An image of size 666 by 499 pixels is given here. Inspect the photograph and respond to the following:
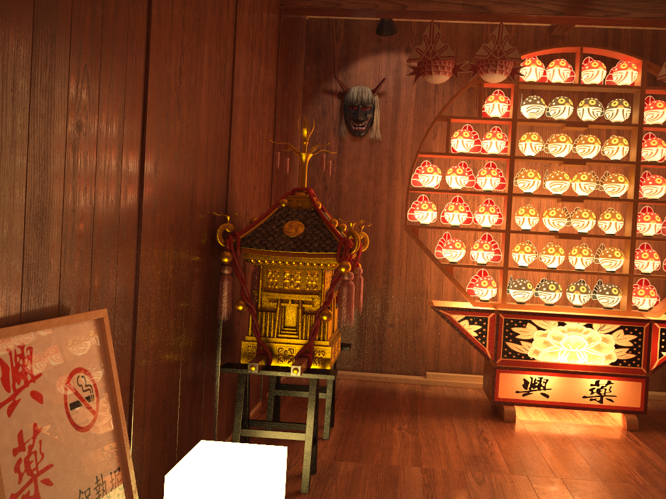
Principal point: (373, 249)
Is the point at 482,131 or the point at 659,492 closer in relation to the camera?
the point at 659,492

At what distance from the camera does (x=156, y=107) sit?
1738 mm

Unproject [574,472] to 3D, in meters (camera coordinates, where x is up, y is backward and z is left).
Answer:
(-0.99, -2.56, -0.90)

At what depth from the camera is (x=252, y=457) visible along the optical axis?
5.66ft

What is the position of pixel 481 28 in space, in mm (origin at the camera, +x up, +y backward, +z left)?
(1547, -4017, -757)

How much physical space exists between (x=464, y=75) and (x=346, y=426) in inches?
98.7

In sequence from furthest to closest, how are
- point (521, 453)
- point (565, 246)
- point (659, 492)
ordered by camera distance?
1. point (565, 246)
2. point (521, 453)
3. point (659, 492)

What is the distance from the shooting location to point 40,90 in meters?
1.21

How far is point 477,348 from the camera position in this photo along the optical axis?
130 inches

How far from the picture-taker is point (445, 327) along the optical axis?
4.07 m

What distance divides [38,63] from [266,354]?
146cm

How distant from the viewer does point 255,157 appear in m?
2.92

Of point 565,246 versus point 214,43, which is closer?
point 214,43

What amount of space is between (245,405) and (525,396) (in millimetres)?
1704

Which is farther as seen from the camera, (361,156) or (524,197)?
(361,156)

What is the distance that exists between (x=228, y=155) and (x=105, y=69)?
1.03m

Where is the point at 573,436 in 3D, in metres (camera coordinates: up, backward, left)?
(-0.99, -3.05, -1.07)

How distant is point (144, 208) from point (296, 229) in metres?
0.81

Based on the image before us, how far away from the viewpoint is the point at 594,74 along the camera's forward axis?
11.0 feet

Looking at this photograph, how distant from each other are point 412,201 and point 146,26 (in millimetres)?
2592

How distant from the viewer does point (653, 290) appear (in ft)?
11.1

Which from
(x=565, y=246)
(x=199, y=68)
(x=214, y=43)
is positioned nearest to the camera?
(x=199, y=68)

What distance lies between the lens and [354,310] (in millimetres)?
2807
